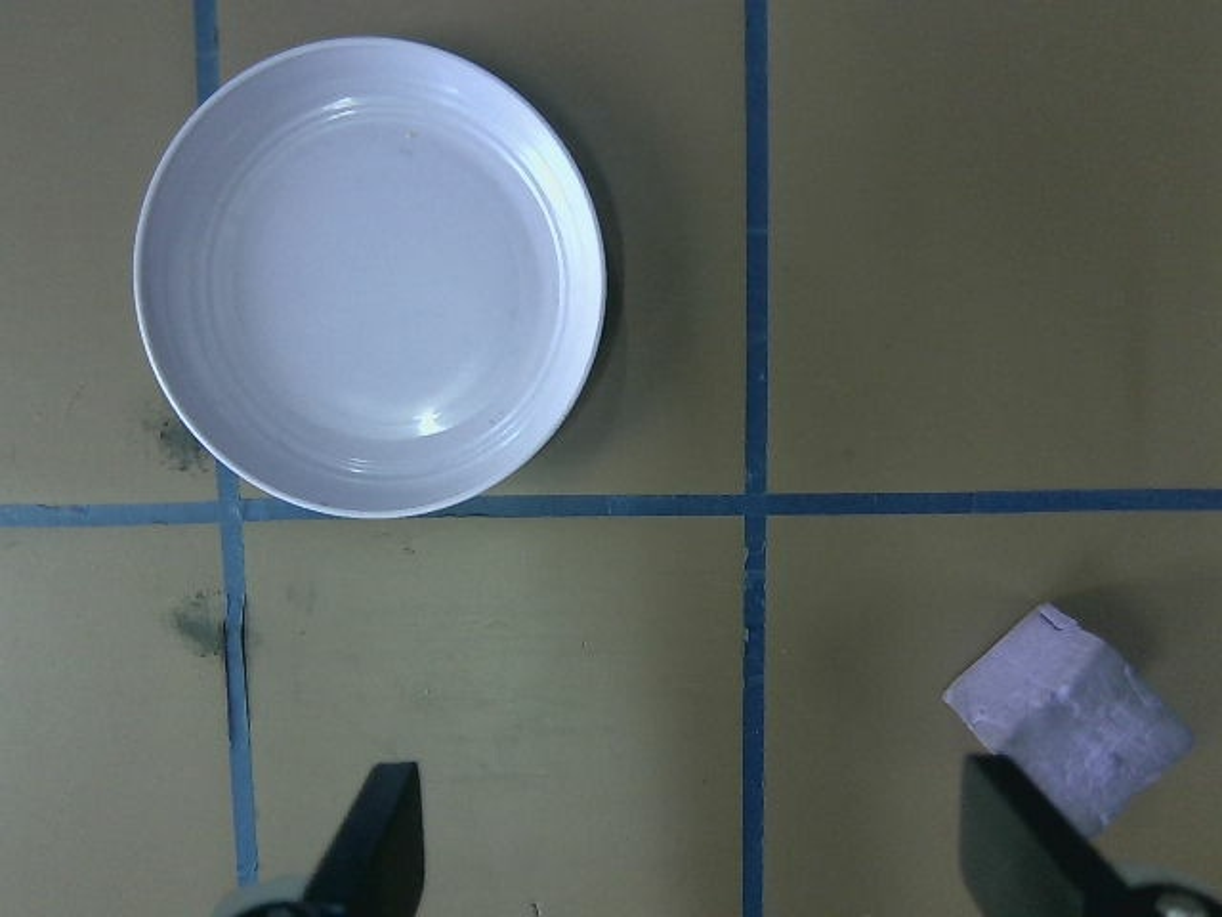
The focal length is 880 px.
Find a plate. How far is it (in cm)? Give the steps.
Pixel: (371, 276)
Edges: (369, 39), (369, 514)
Apparent span = 514 - 39 = 475 px
Actual span ≈ 19.6 cm
Depth = focal length × actual span / apparent span = 880 × 19.6 / 475 = 36.3 cm
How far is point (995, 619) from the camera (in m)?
0.400
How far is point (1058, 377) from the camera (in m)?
0.389
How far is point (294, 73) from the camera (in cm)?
36.3
